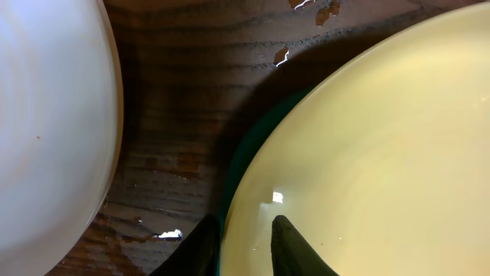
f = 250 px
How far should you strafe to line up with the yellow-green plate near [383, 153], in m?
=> right by 0.058
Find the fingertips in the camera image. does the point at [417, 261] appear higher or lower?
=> lower
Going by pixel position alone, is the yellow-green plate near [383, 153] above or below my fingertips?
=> above
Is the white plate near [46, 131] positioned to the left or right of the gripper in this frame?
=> left
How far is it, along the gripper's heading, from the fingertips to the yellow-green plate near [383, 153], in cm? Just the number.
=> 1.9
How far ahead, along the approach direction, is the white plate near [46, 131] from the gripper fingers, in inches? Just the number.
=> 1.0
